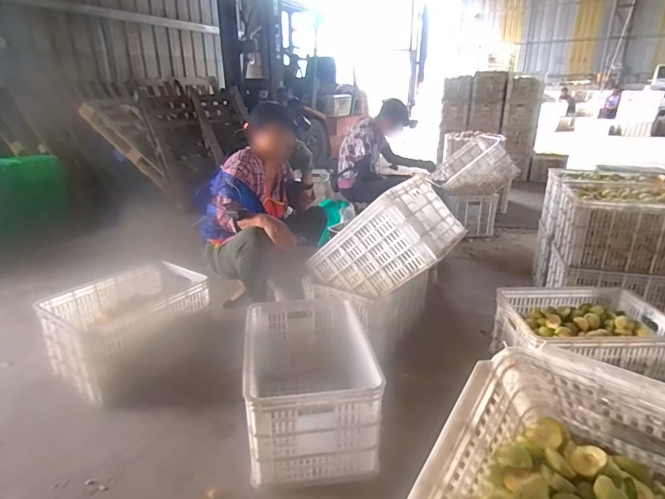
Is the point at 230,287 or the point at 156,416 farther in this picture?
the point at 230,287

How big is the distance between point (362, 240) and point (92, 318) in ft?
3.995

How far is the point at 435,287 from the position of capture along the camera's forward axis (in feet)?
6.891

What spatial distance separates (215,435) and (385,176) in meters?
2.081

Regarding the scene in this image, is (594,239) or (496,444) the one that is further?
(594,239)

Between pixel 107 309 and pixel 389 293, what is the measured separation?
1.223m

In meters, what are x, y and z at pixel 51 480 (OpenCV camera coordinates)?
(-0.746, 0.613, 1.112)

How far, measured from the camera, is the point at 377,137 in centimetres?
274.3

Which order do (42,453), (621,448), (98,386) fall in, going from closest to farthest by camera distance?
(621,448), (42,453), (98,386)

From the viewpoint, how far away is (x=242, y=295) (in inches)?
79.85

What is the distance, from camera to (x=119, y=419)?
129.3cm

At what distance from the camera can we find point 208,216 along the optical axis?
1.924 m

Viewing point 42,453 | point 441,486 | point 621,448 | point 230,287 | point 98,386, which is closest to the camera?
point 441,486

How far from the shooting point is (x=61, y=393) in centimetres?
143.9

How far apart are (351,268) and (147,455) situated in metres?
0.879

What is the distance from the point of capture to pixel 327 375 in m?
1.529

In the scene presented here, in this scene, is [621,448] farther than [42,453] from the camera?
No

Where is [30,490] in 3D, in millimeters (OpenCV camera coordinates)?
(-789, 630, 1094)

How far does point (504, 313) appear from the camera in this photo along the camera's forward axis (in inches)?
59.08

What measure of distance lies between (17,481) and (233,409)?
576 mm

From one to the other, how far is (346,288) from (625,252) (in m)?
1.090

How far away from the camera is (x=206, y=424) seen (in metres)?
1.293

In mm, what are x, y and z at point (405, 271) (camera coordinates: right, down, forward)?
(253, 74, 1454)
